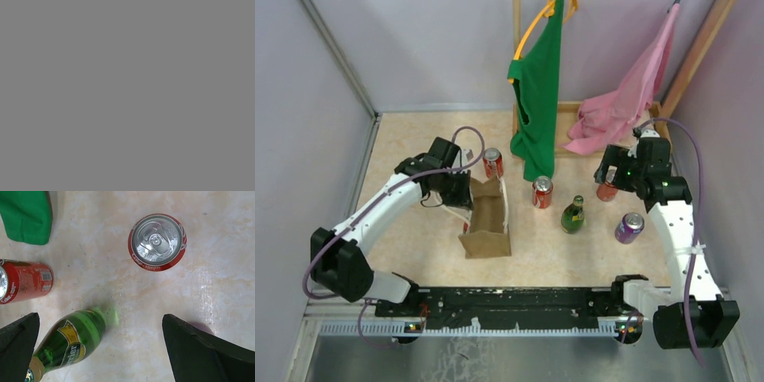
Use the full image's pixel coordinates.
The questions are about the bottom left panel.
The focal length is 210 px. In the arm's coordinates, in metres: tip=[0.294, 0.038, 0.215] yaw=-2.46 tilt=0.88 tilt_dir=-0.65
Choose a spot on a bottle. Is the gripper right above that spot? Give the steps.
Bottle: pixel (70, 340)
Spot straight below the gripper: (136, 295)
Gap right in the image ≈ -0.064 m
Gap up in the image ≈ -0.047 m
Image right, in the arm's axes = (cos(yaw), sin(yaw)) = (cos(-2.46), sin(-2.46)) = (-0.777, -0.630)
Image up, in the arm's axes = (-sin(yaw), cos(yaw)) = (0.630, -0.777)
Move = gap right * image right + gap up * image up = -0.064 * (-0.777, -0.630) + (-0.047) * (0.630, -0.777) = (0.020, 0.077) m
Target = tip + move = (0.294, 0.038) + (0.020, 0.077) = (0.314, 0.115) m
Length of the move = sqrt(0.020^2 + 0.077^2) = 0.080 m
Lined up (within 0.02 m)? 0.080 >= 0.02, so no
